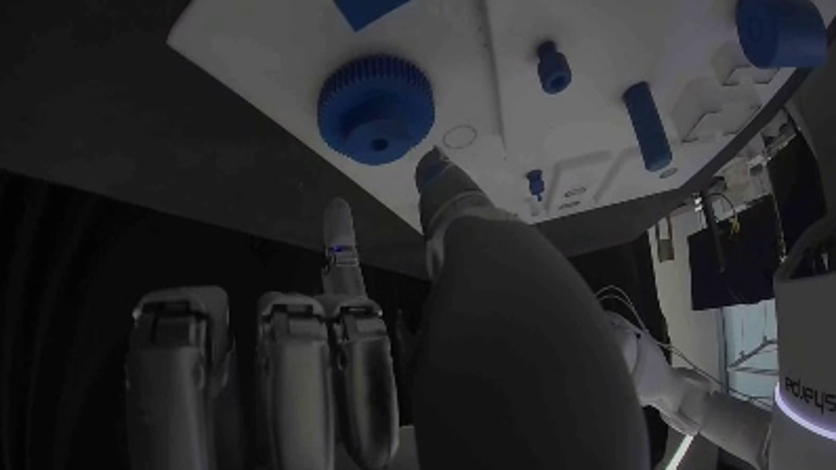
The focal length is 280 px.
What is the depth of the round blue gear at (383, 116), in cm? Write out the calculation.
Physical span ~ 4.7 cm
Edges: (337, 70), (412, 145)
Apparent span = sqrt((412 - 337)**2 + (145 - 70)**2) = 106 px
Distance = focal length * physical span / apparent span = 280 * 4.7 / 106 = 12.4 cm
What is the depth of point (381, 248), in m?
0.403
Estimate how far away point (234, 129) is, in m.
0.141
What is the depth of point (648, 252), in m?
1.395
